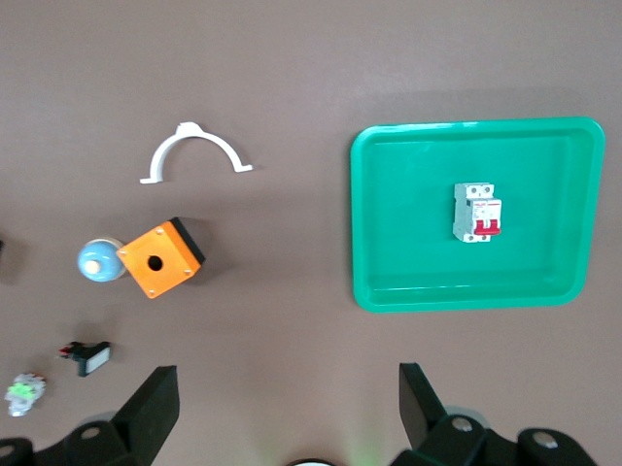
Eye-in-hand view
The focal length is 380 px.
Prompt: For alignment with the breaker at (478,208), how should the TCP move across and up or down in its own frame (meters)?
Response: right: 0.219 m, then up: 0.057 m

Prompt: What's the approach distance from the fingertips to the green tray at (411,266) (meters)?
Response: 0.387 m

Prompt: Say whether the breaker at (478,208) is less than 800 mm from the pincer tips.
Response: yes

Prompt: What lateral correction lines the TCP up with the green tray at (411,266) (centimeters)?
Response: right: 15.9 cm

